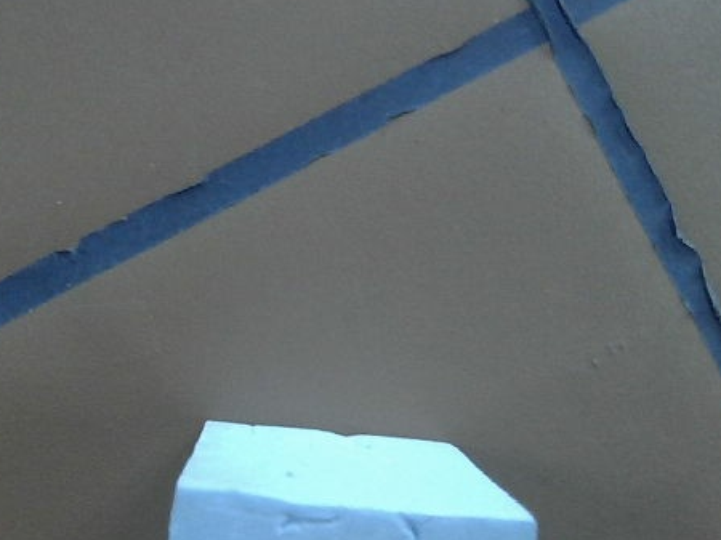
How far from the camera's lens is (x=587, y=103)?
192 millimetres

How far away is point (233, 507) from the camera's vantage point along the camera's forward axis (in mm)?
122

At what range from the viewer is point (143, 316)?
176 mm

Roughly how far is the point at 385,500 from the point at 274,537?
2.0 centimetres

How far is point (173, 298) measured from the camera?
0.18 meters

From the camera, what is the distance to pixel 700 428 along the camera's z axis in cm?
19.5

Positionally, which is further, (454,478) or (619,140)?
(619,140)

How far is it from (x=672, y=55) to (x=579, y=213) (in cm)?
4.8

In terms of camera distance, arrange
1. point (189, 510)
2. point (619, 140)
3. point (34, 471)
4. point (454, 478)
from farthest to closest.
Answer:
point (619, 140)
point (34, 471)
point (454, 478)
point (189, 510)

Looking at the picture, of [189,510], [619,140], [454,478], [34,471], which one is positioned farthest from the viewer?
[619,140]

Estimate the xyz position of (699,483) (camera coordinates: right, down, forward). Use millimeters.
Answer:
(85, 54, 194)

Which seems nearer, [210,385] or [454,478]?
[454,478]

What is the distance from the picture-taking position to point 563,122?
19.1 centimetres

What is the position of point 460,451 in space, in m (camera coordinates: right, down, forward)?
(0.024, 0.043, 0.180)

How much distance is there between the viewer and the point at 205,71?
18.0 centimetres

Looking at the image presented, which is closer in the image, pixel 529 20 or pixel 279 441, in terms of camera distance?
pixel 279 441

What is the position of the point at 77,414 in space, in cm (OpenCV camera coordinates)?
(-6.7, 3.4, 17.4)

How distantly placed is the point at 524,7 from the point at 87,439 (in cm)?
15.2

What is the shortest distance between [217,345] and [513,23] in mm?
109

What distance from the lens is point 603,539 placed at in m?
0.19

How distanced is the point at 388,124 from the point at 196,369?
3.01 inches

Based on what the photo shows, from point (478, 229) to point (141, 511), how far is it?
107 millimetres

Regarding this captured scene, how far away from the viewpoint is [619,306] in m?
0.19
